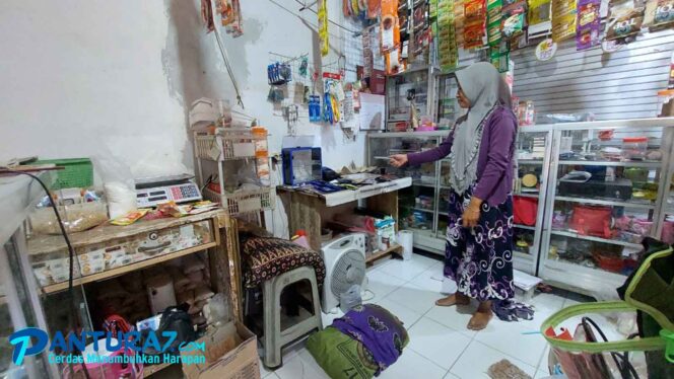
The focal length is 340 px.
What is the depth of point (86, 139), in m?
1.553
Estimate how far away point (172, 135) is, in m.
1.778
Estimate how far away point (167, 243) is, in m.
1.341
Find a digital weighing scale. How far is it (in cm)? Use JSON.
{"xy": [166, 191], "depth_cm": 157.5}
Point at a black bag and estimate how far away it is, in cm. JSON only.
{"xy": [177, 325], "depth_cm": 141.3}
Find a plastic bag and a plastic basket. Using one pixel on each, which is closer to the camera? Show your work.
Plastic bag: pixel (116, 184), depth ≈ 140.9 cm
Plastic basket: pixel (243, 200), depth ≈ 167.9 cm
Depths: 140.9 < 167.9
Closer: plastic bag
